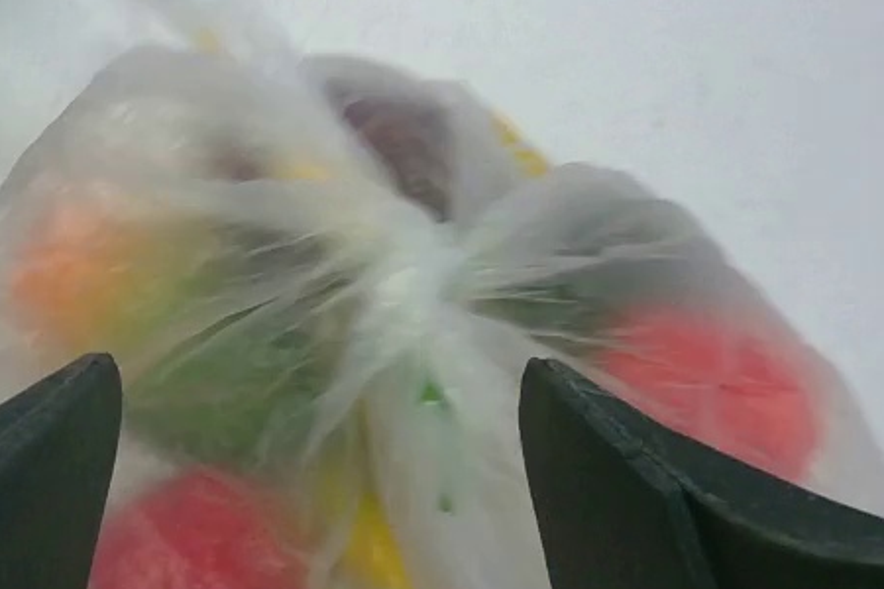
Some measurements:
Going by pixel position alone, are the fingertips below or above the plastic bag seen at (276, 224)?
The fingertips appear below the plastic bag seen at (276, 224) in the image.
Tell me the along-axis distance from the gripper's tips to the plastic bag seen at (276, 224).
Around 7.5 cm to go.
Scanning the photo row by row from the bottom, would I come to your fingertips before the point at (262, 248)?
Yes.
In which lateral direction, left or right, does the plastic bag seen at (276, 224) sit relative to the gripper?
Left, that's it.
